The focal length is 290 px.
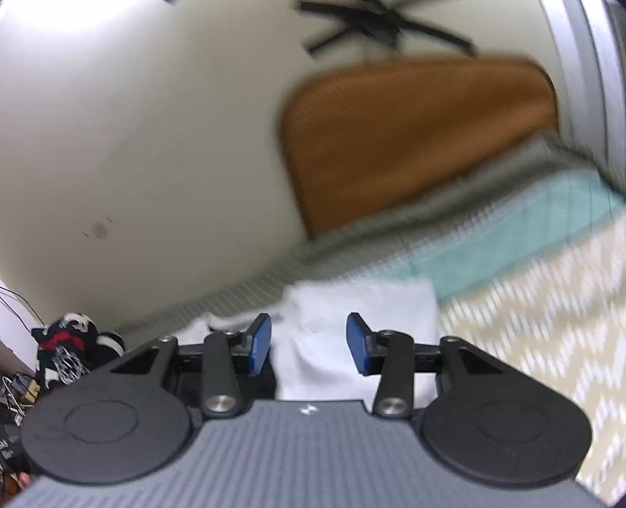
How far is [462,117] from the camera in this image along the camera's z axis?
0.982 ft

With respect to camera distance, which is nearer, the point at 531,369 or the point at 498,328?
the point at 531,369

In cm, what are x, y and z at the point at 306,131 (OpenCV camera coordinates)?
(0.2, -14.0, 32.3)

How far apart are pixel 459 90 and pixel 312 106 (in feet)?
0.60

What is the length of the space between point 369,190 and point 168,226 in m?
0.31

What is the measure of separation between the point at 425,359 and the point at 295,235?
35.3 cm

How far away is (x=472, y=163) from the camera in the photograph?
0.32 meters

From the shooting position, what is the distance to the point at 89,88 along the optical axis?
0.28 m

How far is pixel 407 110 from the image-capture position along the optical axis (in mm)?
301

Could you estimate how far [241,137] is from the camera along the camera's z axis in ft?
1.13

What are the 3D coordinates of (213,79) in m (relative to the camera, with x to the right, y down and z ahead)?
(-0.110, -0.207, 0.296)

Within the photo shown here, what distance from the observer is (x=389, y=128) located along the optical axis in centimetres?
31.4

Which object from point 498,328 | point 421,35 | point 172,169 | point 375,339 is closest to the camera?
point 375,339

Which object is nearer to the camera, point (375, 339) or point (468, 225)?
point (375, 339)

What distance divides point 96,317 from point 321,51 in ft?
2.37

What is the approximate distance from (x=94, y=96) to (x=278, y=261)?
1.225 ft

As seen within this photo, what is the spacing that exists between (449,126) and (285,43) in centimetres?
22.0

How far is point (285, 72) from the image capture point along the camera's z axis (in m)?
0.29

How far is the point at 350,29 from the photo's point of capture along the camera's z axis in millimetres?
259

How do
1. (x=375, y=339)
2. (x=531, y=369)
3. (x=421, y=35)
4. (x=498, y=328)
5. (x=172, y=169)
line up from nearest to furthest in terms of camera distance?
(x=375, y=339), (x=531, y=369), (x=498, y=328), (x=421, y=35), (x=172, y=169)

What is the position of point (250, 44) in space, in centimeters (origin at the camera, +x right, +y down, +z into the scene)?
(-6.3, -23.8, 27.2)

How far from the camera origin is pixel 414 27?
252 mm
